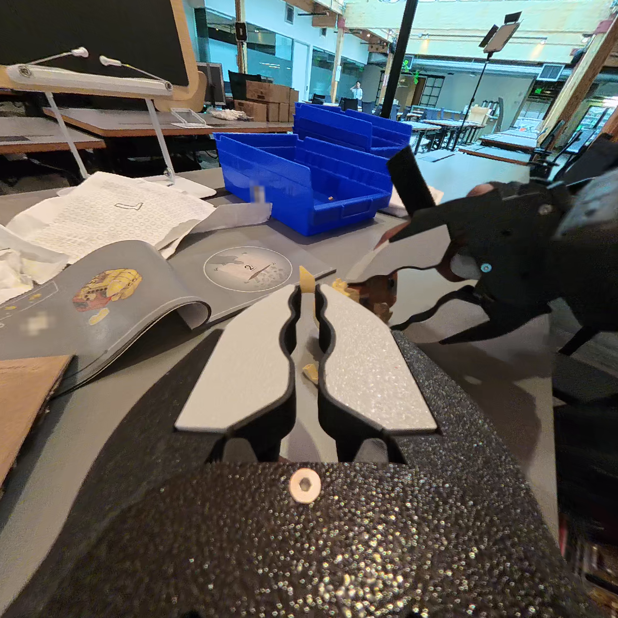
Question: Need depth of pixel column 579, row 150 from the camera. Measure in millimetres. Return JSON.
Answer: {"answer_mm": 3532}

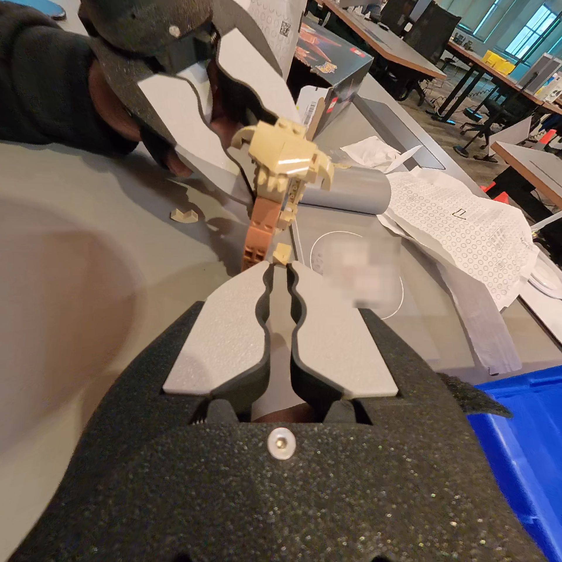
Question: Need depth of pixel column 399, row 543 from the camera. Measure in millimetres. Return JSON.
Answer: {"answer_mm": 38}

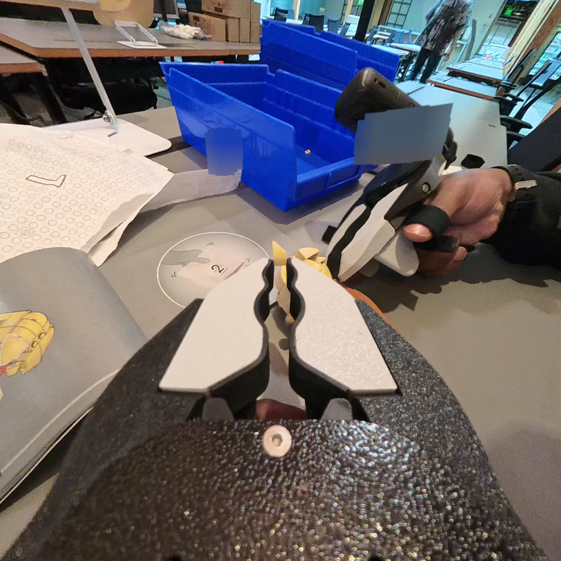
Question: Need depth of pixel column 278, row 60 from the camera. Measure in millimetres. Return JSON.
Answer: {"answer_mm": 575}

